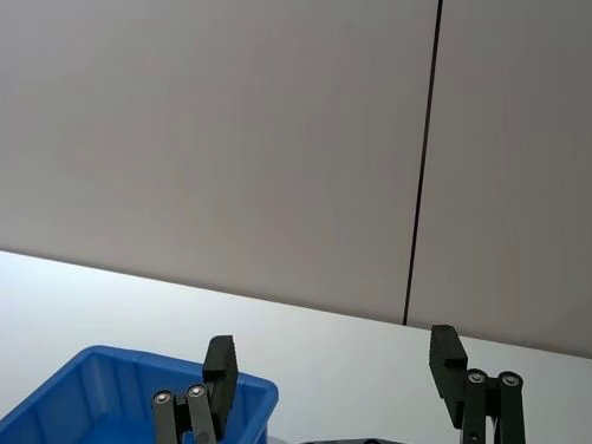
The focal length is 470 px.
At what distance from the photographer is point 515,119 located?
447 millimetres

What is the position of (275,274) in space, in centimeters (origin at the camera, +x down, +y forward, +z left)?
(6.9, 61.0, 2.6)

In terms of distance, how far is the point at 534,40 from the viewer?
41.8 centimetres

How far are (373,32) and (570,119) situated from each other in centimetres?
20.8

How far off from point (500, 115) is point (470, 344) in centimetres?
25.8

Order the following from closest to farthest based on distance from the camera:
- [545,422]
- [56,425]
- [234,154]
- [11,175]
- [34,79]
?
[56,425], [545,422], [234,154], [34,79], [11,175]

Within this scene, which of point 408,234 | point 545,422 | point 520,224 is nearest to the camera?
point 545,422

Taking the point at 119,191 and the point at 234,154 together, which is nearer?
the point at 234,154

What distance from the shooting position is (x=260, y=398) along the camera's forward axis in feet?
1.195

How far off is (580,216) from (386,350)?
9.74 inches

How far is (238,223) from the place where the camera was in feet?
1.971

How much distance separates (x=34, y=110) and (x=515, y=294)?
0.654 metres

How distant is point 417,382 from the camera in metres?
0.470

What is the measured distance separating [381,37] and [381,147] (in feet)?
0.366

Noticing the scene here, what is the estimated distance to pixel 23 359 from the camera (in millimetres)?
503

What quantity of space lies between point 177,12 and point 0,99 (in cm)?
30.6

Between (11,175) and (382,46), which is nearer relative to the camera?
(382,46)

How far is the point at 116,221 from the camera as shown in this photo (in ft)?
2.185

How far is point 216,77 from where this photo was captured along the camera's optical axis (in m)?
0.538

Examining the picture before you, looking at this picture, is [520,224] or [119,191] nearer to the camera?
[520,224]

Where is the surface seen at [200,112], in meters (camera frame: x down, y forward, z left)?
(-0.130, 0.561, 0.113)

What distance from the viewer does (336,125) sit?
1.678 feet

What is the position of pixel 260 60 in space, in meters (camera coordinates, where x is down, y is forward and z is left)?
(-0.177, 0.514, 0.038)
